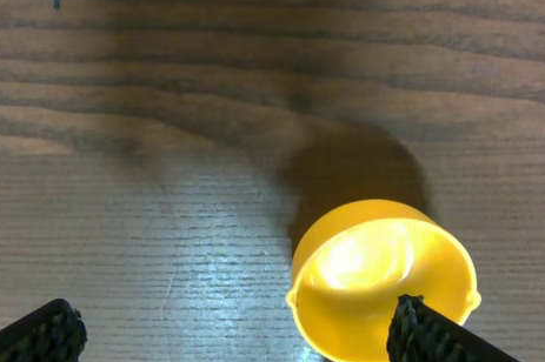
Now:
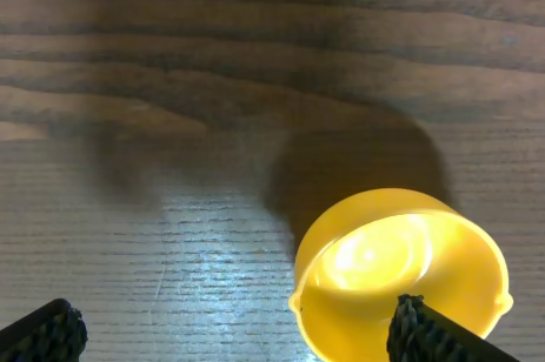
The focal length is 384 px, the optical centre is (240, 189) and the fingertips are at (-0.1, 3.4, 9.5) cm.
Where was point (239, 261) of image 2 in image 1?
[242, 263]
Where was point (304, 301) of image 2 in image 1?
[299, 298]
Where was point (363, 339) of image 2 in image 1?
[353, 332]
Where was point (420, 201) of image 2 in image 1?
[403, 211]
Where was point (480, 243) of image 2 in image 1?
[454, 250]
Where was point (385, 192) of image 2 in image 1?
[372, 202]
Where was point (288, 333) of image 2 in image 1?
[286, 328]
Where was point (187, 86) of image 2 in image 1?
[198, 107]
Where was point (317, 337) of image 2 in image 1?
[311, 331]
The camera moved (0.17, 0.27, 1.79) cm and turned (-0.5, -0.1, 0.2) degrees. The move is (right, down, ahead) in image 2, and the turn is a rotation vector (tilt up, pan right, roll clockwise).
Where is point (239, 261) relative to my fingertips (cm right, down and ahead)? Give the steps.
Match in image 1: (242, 263)
Lens distortion: small
With the camera's turn undone = (242, 263) rotated by (0.5, 0.1, -0.2) degrees = (243, 260)
Parallax in x = 243 - 239 = 4 px, too small to triangulate
Depth by eye ≈ 14.9 cm
Right of the camera = (x - centre x) * depth / focal length = (239 - 240) * 14.9 / 384 = 0.0 cm
Down from the camera = (y - centre y) * depth / focal length = (261 - 189) * 14.9 / 384 = 2.8 cm
Offset = (right, down, depth) - fingertips = (0.0, 2.8, 14.9) - (-0.1, 3.4, 9.5) = (0.1, -0.6, 5.4) cm
Would closing now pinch that exact spot? no
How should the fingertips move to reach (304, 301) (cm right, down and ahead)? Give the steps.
Match in image 1: (299, 298)
Lens distortion: small
With the camera's turn undone = (299, 298) rotated by (0.5, 0.1, -0.2) degrees = (300, 294)
Parallax in y = 294 - 301 = -7 px, too small to triangulate
Depth by eye ≈ 12.3 cm
Right of the camera = (x - centre x) * depth / focal length = (304 - 240) * 12.3 / 384 = 2.1 cm
Down from the camera = (y - centre y) * depth / focal length = (301 - 189) * 12.3 / 384 = 3.6 cm
Offset = (right, down, depth) - fingertips = (2.1, 3.6, 12.3) - (-0.1, 3.4, 9.5) = (2.2, 0.2, 2.8) cm
Would closing now pinch that exact spot? no
